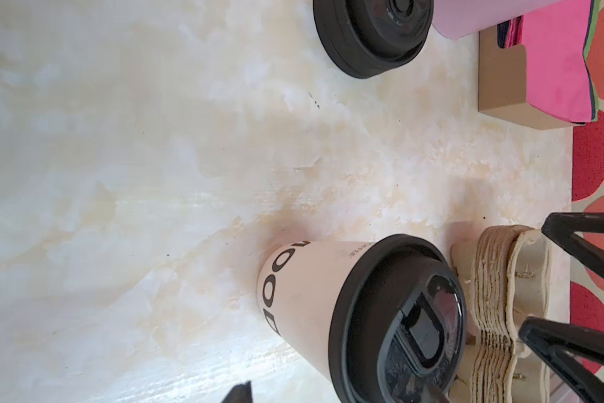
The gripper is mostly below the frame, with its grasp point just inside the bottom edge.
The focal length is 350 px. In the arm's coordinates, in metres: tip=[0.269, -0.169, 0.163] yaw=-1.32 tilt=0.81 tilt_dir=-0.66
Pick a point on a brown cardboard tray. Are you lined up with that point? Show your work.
Brown cardboard tray: pixel (506, 97)
Where the gripper would land, going straight down: (178, 291)
Error right in the picture ≈ 0.345 m
Error up in the picture ≈ 0.162 m
Picture right, in the arm's axes = (cos(yaw), sin(yaw)) = (cos(-1.32), sin(-1.32)) = (0.248, -0.969)
Picture up, in the arm's axes = (-sin(yaw), cos(yaw)) = (0.969, 0.248)
Move = error right × picture right + error up × picture up = 0.345 × (0.248, -0.969) + 0.162 × (0.969, 0.248) = (0.243, -0.294) m
New position = tip + move = (0.269, -0.169) + (0.243, -0.294) = (0.512, -0.463) m
Distance to move = √(0.243² + (-0.294)²) = 0.381 m
Lined up (within 0.02 m)? 0.381 ≥ 0.02, so no
